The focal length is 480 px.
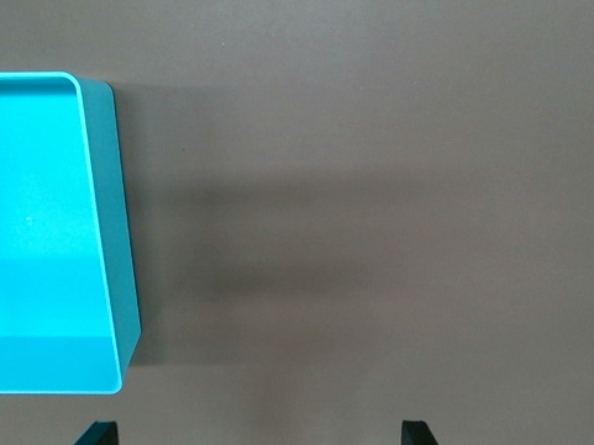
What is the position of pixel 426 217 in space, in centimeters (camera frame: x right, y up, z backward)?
(14.7, 0.5, -54.7)

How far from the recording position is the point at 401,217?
0.546m

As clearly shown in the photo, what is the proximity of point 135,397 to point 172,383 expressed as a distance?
2.18 inches

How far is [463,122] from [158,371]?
473 mm

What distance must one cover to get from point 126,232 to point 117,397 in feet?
0.792

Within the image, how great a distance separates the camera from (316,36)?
0.488 m

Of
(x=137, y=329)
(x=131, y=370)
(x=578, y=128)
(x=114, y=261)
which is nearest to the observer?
(x=114, y=261)

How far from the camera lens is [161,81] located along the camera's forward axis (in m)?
0.498

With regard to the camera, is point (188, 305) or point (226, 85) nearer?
point (226, 85)

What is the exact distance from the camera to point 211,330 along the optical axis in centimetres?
58.7

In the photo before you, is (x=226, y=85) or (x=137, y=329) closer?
(x=226, y=85)

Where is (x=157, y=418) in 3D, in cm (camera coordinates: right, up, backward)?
(-18.8, -26.5, -62.8)

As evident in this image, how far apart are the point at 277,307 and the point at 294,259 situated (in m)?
0.067

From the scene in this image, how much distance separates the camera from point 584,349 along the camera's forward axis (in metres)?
0.603

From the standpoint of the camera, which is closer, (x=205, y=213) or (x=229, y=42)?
(x=229, y=42)

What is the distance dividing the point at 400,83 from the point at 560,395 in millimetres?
461

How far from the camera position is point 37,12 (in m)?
0.478

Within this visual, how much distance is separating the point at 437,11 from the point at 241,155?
0.245 metres

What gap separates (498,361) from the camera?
606 millimetres

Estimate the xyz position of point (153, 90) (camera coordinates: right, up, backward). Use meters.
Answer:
(-0.149, 0.137, -0.501)

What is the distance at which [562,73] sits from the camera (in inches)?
19.77

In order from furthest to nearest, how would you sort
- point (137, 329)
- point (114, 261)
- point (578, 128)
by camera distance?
point (137, 329)
point (578, 128)
point (114, 261)

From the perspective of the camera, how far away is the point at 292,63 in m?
0.495
